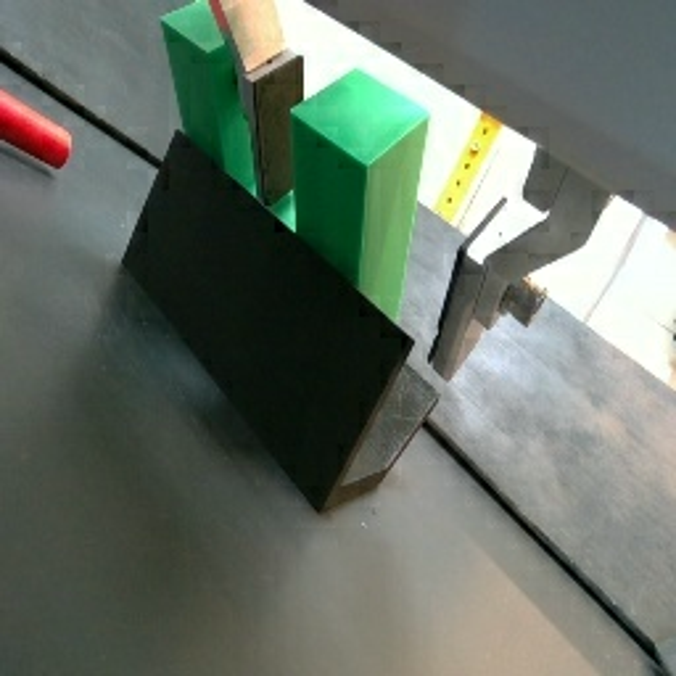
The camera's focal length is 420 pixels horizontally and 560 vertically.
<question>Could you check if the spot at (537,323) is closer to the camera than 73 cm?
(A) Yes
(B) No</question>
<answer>A</answer>
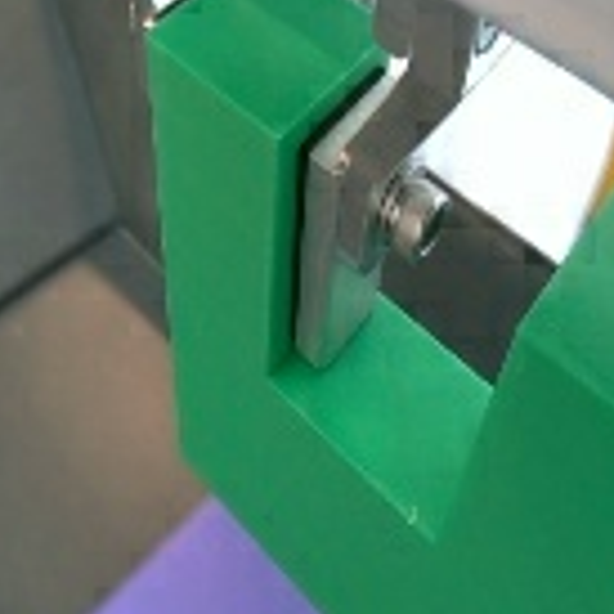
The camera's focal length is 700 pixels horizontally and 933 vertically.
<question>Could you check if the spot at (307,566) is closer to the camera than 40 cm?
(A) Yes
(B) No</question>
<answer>A</answer>
